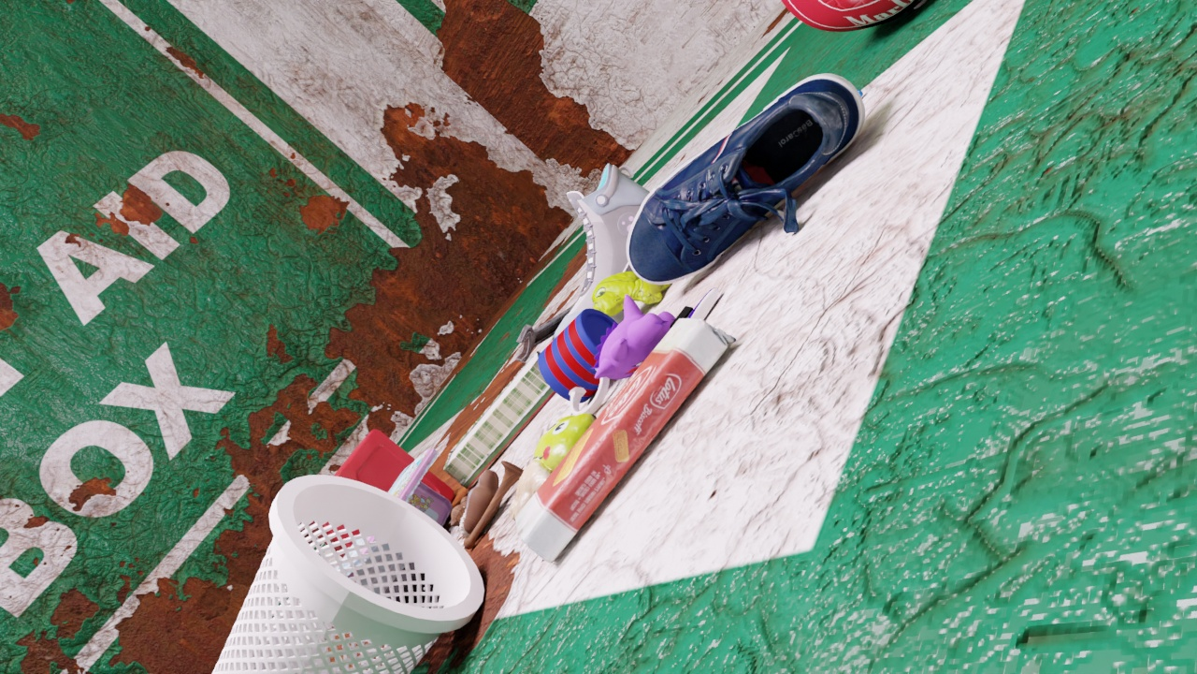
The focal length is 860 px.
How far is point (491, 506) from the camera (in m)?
0.909
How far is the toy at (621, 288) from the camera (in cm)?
103.9
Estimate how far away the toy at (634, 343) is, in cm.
85.2
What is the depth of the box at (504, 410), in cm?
120.2
